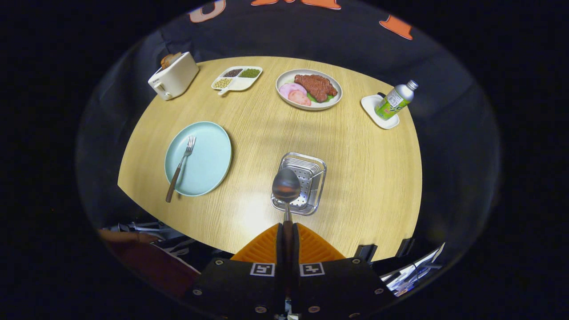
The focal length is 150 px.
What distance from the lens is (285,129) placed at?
349 mm

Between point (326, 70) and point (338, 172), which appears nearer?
point (338, 172)

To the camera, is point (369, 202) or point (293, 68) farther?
point (293, 68)

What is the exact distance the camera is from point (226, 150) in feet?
1.052

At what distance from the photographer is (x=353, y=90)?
1.324ft

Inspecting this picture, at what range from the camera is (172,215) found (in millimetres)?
275

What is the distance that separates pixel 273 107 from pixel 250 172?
0.688 ft

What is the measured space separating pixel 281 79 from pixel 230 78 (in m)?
0.178

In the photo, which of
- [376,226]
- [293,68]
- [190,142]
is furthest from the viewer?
[293,68]

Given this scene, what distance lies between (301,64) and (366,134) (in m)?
0.409

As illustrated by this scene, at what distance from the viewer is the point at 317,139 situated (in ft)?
1.128

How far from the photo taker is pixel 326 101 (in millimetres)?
370

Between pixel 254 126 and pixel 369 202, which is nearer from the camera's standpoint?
pixel 369 202

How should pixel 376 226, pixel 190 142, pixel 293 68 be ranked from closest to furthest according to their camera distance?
pixel 376 226 < pixel 190 142 < pixel 293 68

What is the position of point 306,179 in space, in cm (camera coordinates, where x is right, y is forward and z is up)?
(4.0, 30.3, -3.2)

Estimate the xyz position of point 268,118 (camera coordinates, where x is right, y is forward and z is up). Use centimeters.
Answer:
(-5.0, 35.7, 14.0)

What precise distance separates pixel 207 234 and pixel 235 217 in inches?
3.82

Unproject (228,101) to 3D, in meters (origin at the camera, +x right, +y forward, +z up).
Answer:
(-0.178, 0.372, 0.222)

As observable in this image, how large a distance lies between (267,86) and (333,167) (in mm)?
343

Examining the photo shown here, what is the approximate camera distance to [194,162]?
0.314 metres

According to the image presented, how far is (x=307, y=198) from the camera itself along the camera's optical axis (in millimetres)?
295

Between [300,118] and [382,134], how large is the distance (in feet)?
0.821

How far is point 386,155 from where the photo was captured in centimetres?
33.7
